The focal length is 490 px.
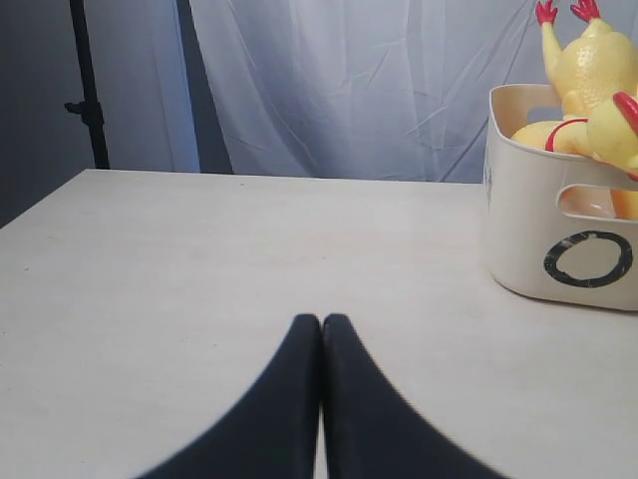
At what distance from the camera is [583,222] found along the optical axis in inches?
15.48

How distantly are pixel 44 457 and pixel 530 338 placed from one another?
0.365m

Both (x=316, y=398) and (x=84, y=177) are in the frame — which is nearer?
(x=316, y=398)

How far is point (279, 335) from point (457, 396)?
147mm

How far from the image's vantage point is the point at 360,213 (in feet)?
1.998

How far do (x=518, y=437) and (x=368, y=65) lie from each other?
1.993ft

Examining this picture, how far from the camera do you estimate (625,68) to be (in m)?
0.501

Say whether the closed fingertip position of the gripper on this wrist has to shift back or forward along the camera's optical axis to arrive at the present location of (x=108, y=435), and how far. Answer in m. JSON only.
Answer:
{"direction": "forward", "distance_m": 0.210}

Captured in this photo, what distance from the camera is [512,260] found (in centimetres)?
44.4

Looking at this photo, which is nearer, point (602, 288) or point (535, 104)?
point (602, 288)

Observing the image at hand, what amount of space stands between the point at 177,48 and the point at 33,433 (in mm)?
763

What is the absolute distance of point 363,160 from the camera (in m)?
0.878

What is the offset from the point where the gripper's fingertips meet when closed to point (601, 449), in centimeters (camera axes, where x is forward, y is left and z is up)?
(19.6, -17.9, -11.6)

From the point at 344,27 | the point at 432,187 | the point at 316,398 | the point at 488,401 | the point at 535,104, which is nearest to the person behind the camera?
the point at 316,398

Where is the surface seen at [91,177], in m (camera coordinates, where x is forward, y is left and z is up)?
(0.715, 0.328, 0.058)

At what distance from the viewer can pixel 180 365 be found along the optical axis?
0.384 meters

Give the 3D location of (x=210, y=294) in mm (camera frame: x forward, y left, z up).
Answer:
(464, 101, -73)

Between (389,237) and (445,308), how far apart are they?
13.3 centimetres

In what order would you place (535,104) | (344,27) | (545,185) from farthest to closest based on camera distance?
(344,27), (535,104), (545,185)

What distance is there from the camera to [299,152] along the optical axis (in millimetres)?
945

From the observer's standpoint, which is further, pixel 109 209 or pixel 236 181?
pixel 236 181

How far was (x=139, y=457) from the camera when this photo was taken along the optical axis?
314 millimetres

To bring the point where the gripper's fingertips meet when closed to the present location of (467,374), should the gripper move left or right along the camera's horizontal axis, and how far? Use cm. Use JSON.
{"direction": "right", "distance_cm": 11.1}

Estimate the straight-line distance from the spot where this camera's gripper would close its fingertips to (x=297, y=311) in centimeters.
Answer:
32.6

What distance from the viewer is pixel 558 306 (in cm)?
44.3

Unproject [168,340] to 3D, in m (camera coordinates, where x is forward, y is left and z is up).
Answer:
(0.409, 0.124, -0.103)

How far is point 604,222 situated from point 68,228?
553mm
